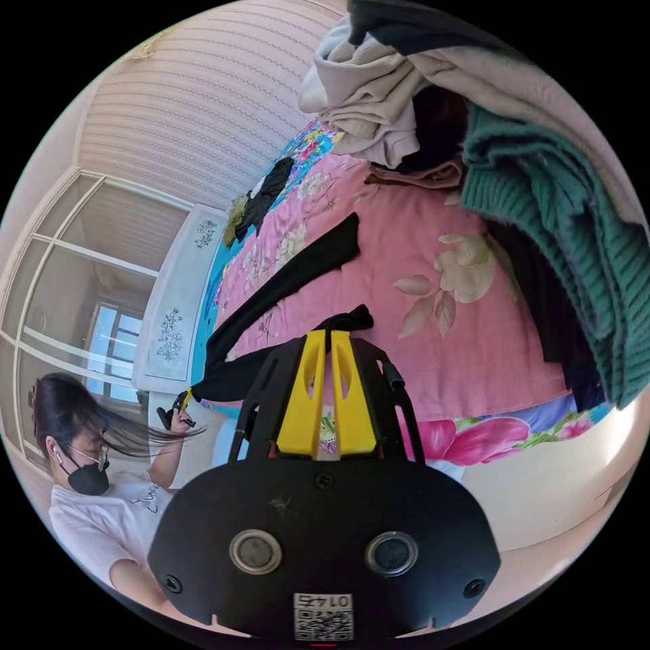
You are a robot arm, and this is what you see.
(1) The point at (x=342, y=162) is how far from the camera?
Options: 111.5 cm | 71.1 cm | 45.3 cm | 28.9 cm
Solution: 45.3 cm
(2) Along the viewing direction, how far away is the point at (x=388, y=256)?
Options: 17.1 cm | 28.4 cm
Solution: 28.4 cm
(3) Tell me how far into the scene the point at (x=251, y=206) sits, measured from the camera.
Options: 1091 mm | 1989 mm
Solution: 1091 mm
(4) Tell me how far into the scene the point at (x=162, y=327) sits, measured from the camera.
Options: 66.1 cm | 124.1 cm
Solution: 124.1 cm
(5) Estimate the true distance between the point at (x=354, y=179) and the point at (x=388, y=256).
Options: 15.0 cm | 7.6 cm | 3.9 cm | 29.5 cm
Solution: 29.5 cm
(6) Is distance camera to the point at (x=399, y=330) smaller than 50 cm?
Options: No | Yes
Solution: Yes
